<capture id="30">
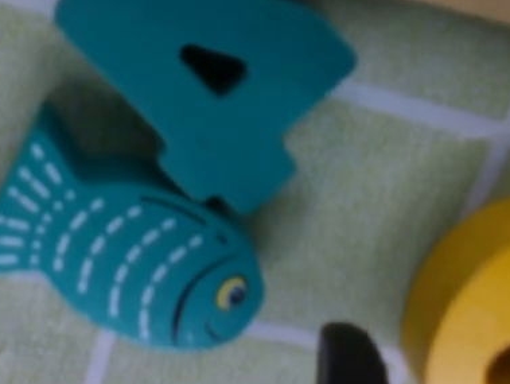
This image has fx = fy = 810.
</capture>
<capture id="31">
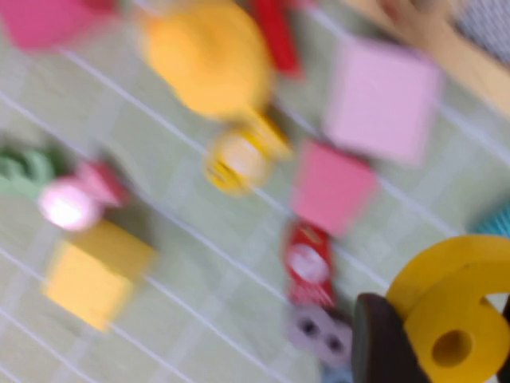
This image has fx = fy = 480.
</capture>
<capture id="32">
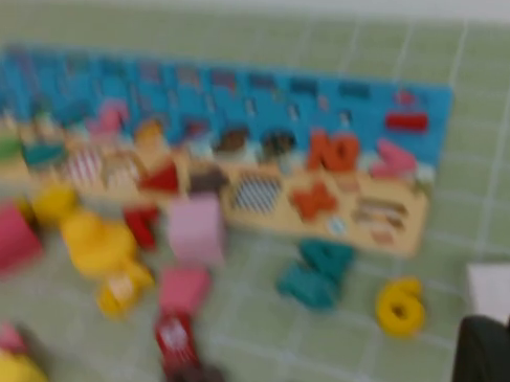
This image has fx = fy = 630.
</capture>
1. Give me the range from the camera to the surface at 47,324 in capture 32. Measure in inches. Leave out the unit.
17.3
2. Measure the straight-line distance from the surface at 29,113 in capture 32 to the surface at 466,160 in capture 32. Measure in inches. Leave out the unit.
15.3
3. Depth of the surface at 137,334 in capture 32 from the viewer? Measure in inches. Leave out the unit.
16.8
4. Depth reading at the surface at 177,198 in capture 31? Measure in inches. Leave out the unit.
10.7
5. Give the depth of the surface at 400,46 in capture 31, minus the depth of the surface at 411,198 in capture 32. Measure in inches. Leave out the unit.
-9.7
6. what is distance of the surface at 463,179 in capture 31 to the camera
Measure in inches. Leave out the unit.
9.5
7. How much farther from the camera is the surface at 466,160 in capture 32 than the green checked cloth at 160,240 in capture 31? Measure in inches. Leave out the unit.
8.6
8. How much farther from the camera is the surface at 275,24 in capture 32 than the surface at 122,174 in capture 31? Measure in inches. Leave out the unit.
14.7
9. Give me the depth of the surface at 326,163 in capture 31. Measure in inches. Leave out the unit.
9.4
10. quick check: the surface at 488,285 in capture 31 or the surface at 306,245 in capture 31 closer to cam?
surface at 488,285 in capture 31
